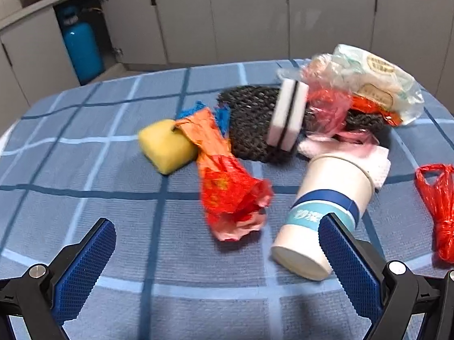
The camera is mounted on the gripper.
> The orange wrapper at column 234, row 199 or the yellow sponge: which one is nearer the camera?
orange wrapper
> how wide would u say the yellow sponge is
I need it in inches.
2
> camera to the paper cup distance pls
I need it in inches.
7
